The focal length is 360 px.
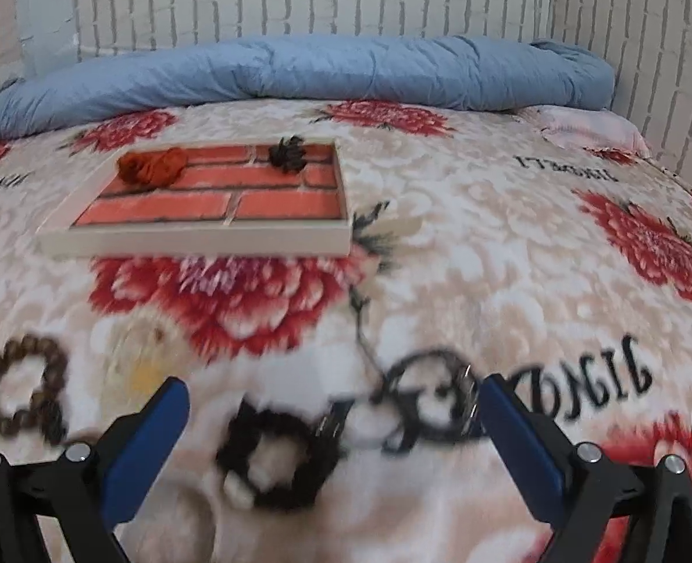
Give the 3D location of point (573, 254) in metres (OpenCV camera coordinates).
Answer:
(0.256, -0.028, 0.345)

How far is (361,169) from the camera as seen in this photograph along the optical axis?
18.76 inches

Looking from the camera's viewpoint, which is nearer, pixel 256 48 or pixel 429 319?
pixel 429 319

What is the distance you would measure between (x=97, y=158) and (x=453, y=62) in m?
0.832

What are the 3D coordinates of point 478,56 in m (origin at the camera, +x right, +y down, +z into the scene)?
(0.354, -0.582, 0.754)

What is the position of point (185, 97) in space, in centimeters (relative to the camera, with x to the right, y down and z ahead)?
(-38.4, -44.3, 72.1)

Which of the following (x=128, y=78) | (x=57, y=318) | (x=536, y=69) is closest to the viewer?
(x=57, y=318)

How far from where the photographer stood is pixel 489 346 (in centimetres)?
24.8

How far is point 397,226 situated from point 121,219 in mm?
310

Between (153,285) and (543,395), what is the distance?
1.045 ft

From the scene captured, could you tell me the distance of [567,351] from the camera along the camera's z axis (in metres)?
0.242

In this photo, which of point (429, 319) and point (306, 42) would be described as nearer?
point (429, 319)

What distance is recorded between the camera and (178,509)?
14.6cm

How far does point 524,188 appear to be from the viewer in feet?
1.527

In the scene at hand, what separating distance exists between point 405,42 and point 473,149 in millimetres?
483

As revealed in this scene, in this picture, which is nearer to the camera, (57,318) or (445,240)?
(57,318)

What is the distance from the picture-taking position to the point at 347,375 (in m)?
0.230

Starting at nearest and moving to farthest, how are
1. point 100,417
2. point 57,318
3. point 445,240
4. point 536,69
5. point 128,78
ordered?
point 100,417
point 57,318
point 445,240
point 128,78
point 536,69

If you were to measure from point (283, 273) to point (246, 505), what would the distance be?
0.641ft

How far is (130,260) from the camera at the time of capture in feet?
0.972

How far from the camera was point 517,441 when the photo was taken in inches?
3.22

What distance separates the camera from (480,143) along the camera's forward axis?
60.8 centimetres

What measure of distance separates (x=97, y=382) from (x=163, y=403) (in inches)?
6.52
